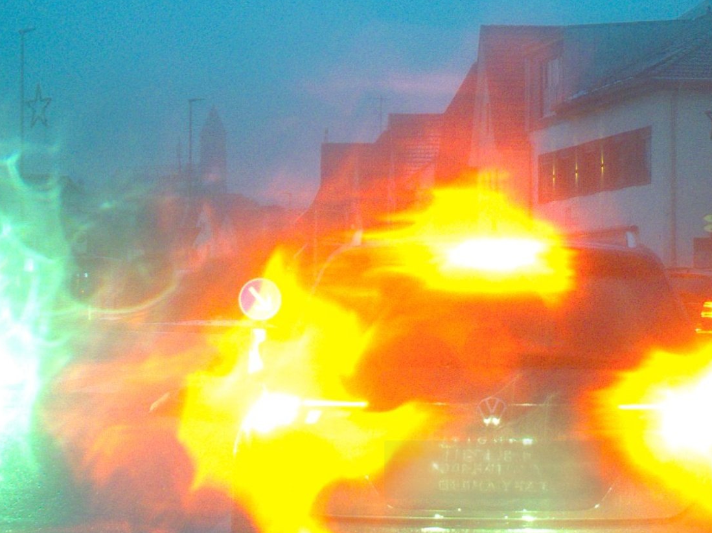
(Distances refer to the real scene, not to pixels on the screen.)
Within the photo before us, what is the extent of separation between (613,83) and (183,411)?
54.4 meters

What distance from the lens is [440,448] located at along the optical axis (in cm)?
711

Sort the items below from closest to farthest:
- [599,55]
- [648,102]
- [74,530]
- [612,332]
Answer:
[612,332]
[74,530]
[648,102]
[599,55]

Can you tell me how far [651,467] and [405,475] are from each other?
79 cm

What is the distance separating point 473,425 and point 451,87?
108 centimetres

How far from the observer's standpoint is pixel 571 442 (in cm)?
708

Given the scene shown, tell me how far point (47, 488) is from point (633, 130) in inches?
2238

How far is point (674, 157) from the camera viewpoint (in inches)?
2591

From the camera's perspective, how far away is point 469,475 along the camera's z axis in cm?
706

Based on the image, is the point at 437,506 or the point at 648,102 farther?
the point at 648,102

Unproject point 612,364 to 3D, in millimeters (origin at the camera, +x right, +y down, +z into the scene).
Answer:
(816, 310, 7036)

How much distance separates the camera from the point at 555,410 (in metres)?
7.05

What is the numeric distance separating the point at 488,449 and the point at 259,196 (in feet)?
50.5

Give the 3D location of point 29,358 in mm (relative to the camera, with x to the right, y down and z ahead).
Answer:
(-6098, 1707, 41711)

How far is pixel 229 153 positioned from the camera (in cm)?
2246

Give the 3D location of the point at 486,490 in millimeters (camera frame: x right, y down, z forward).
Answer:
(415, 710, 7045)

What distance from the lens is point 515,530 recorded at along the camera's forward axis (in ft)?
23.2

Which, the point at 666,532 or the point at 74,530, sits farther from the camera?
the point at 74,530

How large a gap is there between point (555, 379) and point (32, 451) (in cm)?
1046

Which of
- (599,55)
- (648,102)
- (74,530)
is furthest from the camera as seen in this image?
(599,55)

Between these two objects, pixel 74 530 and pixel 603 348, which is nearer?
pixel 603 348

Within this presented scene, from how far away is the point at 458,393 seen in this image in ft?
23.4

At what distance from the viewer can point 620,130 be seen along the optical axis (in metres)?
70.7
